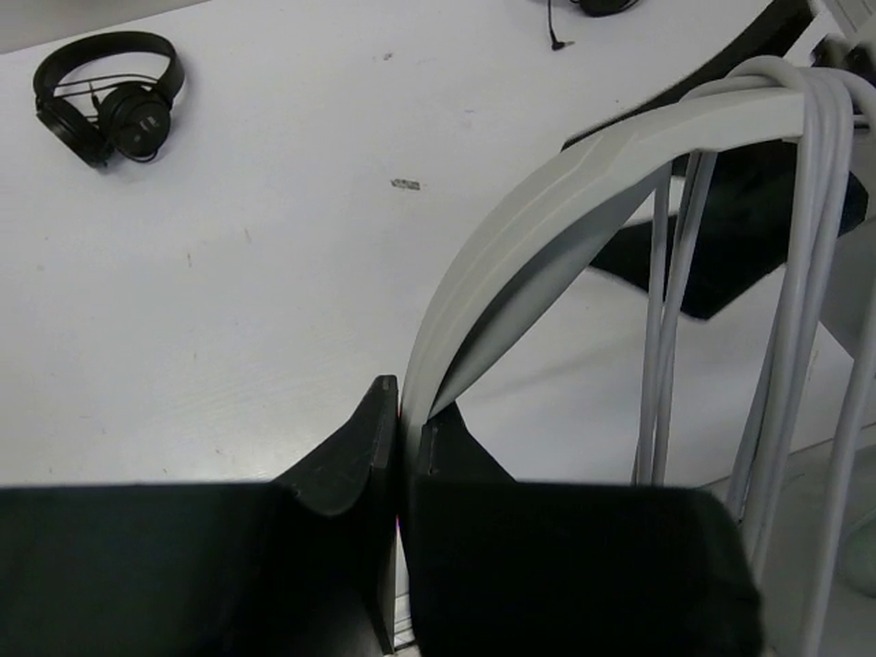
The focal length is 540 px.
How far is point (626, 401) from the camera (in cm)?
51.9
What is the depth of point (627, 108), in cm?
60.0
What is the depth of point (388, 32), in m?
0.626
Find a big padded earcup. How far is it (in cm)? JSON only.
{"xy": [132, 115], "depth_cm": 53.6}
